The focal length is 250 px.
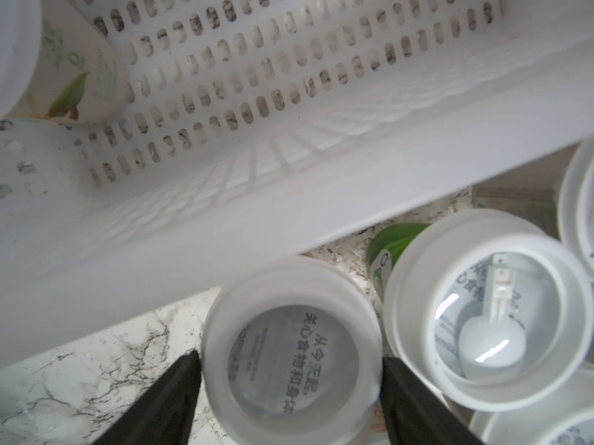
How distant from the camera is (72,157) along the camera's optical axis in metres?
0.136

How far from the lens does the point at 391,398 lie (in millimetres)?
83

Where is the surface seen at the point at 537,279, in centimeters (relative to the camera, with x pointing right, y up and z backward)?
(8.4, -1.9, -9.0)

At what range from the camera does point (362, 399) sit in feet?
0.273

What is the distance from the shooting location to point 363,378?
3.27 inches

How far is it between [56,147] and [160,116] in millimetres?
59

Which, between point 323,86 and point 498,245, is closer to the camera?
point 498,245

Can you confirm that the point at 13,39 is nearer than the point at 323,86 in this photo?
Yes

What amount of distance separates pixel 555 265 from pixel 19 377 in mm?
295

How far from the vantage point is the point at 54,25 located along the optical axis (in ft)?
0.278

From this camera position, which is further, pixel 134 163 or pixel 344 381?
pixel 134 163

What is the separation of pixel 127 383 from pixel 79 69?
177 millimetres

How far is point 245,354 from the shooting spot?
85mm

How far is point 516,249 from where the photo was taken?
0.085m

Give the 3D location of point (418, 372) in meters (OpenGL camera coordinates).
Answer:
(0.045, -0.053, -0.094)

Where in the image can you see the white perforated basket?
(276,200)

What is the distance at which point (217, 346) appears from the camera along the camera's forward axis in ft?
0.262

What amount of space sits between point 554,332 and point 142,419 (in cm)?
13.6
